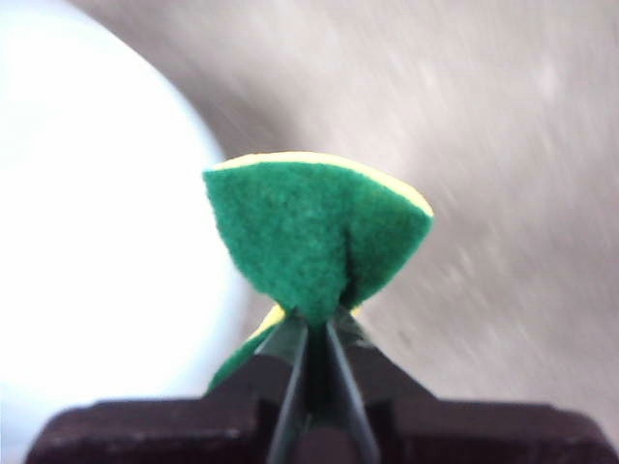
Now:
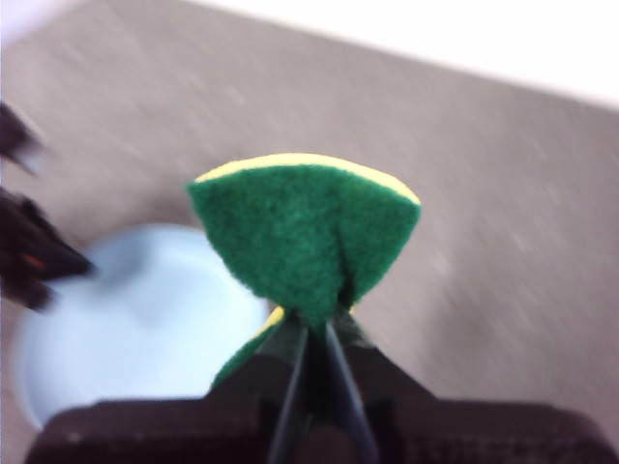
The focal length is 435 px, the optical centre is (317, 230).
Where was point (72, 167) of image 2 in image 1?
out of view
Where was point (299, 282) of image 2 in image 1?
moved
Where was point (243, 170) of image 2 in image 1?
moved
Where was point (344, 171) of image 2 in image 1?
moved
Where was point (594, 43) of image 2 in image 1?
out of view
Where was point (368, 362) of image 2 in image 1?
on the gripper
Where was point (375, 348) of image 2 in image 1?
on the gripper
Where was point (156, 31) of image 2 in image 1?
out of view
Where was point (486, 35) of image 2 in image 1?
out of view
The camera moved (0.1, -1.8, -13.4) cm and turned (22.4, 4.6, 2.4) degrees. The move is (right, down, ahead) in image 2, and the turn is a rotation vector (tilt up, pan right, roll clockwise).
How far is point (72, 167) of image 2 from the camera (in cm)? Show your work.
In image 1: out of view, so can't triangulate
Depth by eye ≈ 53.2 cm
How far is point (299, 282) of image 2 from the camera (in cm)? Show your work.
In image 1: it moved, so can't triangulate
Depth by eye ≈ 12.3 cm
